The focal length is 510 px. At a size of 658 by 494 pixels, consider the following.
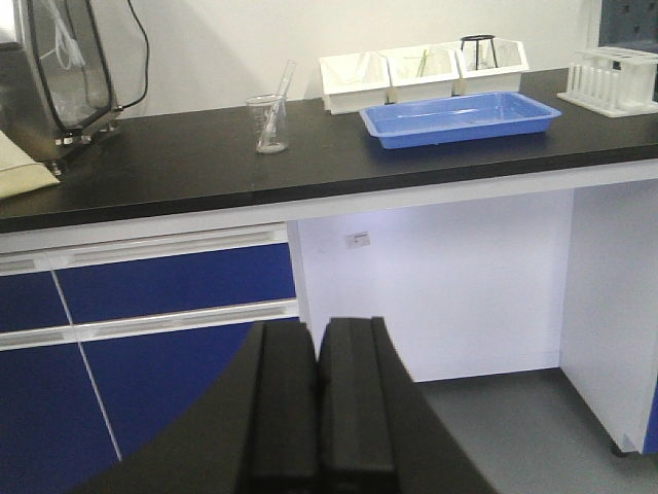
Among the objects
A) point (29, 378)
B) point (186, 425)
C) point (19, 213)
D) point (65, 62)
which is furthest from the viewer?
point (65, 62)

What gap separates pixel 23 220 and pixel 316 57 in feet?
2.937

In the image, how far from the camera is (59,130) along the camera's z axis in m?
0.949

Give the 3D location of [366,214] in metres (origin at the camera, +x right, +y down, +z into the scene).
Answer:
(0.102, -0.027, 1.201)

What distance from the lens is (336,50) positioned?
4.614ft

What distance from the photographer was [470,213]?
121.5 centimetres

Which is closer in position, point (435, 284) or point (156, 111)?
point (435, 284)

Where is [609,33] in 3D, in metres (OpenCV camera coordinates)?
(0.775, -0.524, 1.397)

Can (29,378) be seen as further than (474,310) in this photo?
No

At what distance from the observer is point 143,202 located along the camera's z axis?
0.783 meters

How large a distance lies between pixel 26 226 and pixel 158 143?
1.312 feet

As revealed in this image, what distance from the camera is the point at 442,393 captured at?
1.369m

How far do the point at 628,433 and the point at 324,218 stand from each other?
808 mm

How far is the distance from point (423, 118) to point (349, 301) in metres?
0.491

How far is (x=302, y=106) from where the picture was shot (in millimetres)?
1341

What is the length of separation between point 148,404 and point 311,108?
2.594ft

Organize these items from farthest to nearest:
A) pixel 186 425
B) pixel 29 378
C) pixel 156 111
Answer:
pixel 156 111 → pixel 29 378 → pixel 186 425

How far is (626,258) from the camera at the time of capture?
3.373 ft

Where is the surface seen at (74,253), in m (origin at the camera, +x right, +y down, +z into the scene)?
(-0.404, 0.045, 0.824)

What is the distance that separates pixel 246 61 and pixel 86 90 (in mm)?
427

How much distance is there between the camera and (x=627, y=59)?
0.925m

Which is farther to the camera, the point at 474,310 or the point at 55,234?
the point at 474,310

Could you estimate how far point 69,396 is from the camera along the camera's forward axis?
36.49 inches
